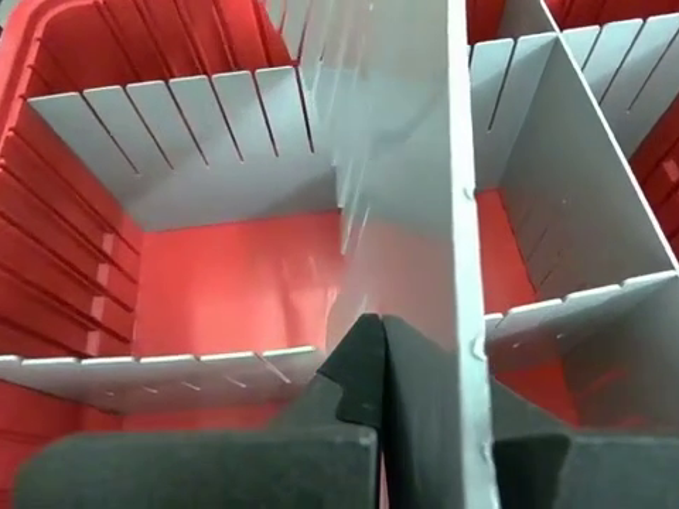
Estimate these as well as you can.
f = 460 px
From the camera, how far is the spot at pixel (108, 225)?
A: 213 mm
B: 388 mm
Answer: B
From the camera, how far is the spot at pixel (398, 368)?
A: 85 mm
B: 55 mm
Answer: A
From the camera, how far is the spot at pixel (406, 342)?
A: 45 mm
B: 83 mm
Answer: B
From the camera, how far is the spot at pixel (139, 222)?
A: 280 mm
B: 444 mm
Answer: B
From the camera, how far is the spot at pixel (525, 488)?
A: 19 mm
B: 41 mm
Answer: B
